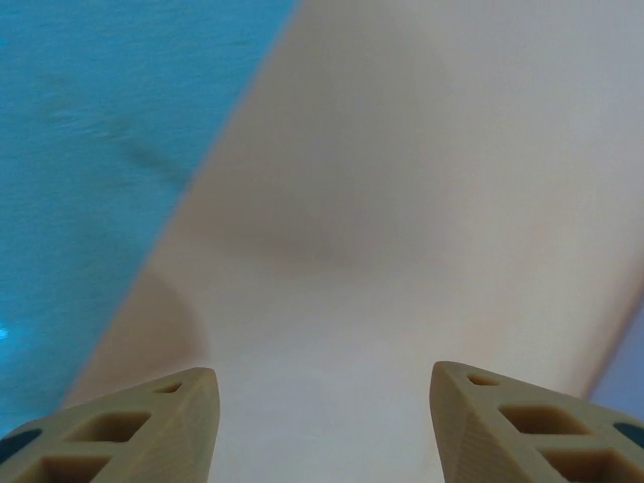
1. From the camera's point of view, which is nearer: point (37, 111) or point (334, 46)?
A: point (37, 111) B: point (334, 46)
A
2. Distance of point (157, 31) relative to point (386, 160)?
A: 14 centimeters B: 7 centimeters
B
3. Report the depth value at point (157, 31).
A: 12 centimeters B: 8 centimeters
B
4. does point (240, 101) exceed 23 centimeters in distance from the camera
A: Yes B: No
B
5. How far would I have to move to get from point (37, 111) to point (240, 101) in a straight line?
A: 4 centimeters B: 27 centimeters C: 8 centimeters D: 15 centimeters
A
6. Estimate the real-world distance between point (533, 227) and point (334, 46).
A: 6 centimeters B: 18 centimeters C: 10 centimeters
C
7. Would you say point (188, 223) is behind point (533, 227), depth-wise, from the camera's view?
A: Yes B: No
B
